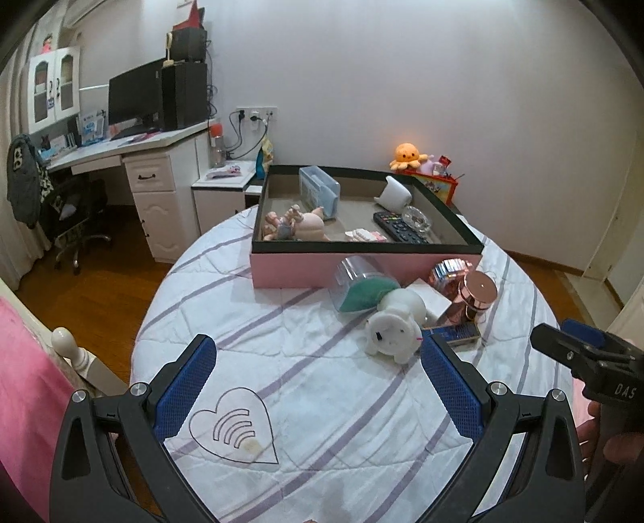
Of the spot at <463, 251> and the spot at <362, 212>, the camera is closer to the spot at <463, 251>.
Measured from the camera, the farther of the spot at <300, 102> and the spot at <406, 393> is the spot at <300, 102>.
Measured in 3D, the distance from the spot at <290, 148> to the spot at <406, 393> is 1.423 m.
Along the camera's viewing axis, the spot at <360, 65> is 0.994 m out.
The camera's distance to the spot at <380, 117> comes out to 1.177 m.
The spot at <290, 148> appears at a camera distance of 1.341 m.
